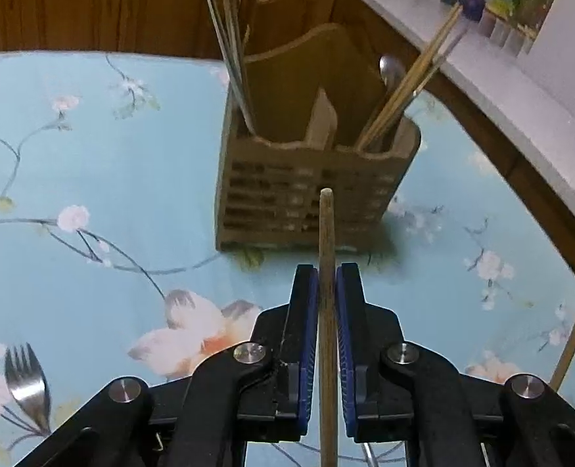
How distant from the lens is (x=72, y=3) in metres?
1.001

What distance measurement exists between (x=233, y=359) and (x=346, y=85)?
0.938 ft

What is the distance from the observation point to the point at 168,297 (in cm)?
30.8

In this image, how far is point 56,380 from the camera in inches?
9.29

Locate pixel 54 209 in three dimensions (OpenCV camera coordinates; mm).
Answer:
(-214, -14, 329)

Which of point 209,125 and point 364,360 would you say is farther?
point 209,125

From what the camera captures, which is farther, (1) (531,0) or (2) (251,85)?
(1) (531,0)

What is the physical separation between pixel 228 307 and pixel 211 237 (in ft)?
0.237

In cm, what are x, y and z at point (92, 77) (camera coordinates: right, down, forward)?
(-27.1, -20.1, 47.8)

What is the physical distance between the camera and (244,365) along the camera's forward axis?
0.261ft

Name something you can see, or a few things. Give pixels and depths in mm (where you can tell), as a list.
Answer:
- white kitchen counter (512, 84): 750 mm
- table (92, 162): 380 mm
- metal fork (28, 383): 226 mm
- wooden chopstick (325, 372)
- slatted wooden utensil holder (305, 194): 320 mm

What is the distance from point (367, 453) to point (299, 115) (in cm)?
27.2

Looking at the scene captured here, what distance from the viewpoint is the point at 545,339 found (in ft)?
1.156

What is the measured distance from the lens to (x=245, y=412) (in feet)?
0.232

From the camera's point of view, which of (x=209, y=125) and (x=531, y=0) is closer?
(x=209, y=125)

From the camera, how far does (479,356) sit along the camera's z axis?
32.8 cm

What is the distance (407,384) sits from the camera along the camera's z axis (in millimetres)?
74

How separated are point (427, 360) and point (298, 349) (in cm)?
2.7
